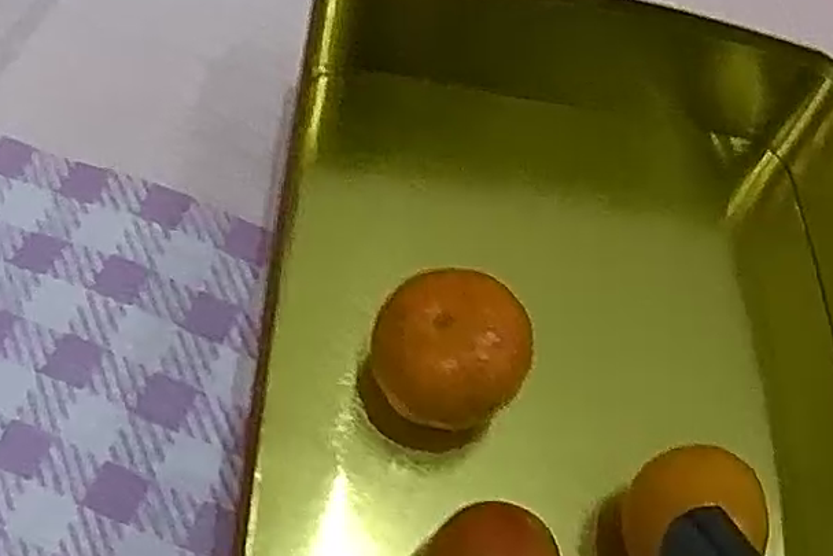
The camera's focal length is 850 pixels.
Q: is the orange located at (452,331) thinner than 54 millimetres across
A: Yep
Q: Which is at a greater distance from the camera, the orange located at (452,331) or the gold tin tray?
A: gold tin tray
Q: What's the spatial distance between the orange located at (452,331) and the gold tin tray located at (681,188)? [mm] Just the number.
A: 120
